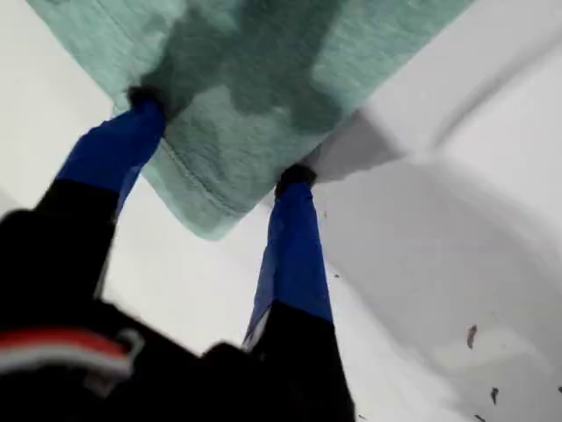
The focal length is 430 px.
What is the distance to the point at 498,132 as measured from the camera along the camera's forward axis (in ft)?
0.35
